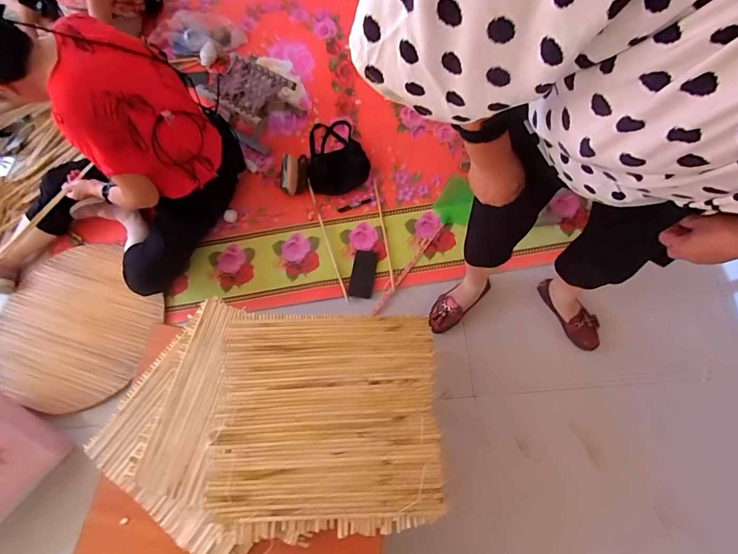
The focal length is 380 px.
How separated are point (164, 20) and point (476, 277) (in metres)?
1.664

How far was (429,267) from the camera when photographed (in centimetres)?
131.1

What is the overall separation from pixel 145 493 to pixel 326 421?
0.467 metres

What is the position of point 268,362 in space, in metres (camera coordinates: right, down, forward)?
(-0.244, 0.209, 0.925)

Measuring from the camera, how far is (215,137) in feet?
3.864

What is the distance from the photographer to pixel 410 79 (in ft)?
0.903

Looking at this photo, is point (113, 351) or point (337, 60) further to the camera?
point (337, 60)

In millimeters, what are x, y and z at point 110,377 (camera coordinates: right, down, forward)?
(-852, 333, 1252)

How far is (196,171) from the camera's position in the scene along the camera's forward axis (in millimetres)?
1181

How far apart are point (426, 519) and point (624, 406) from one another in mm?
847

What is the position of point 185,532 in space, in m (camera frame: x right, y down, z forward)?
(-0.420, 0.586, 0.867)

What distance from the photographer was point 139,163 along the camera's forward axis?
1.033m

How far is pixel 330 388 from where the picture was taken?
0.919 metres

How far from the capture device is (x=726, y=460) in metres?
1.702

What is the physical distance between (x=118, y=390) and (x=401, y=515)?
977 millimetres

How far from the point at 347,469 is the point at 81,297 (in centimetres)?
112.5

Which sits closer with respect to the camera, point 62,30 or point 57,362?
point 62,30

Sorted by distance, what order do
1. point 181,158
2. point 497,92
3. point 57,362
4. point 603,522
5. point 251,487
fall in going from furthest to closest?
point 603,522 → point 57,362 → point 181,158 → point 251,487 → point 497,92

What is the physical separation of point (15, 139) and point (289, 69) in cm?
110.1

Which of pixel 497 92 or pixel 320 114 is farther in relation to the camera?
pixel 320 114

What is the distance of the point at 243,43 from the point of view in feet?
5.459

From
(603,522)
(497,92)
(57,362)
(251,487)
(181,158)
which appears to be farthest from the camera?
(603,522)

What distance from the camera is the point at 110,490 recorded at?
935 millimetres
